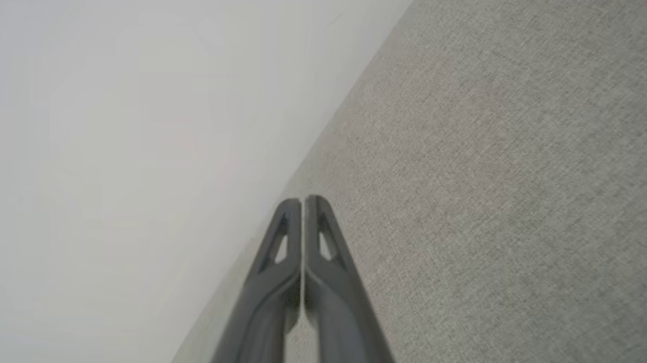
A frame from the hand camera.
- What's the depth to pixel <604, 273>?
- 0.156 m
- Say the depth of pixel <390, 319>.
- 0.234 m
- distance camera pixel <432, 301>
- 0.214 m
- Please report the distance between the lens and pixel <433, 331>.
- 0.209 m
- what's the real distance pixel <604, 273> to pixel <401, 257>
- 0.105 m
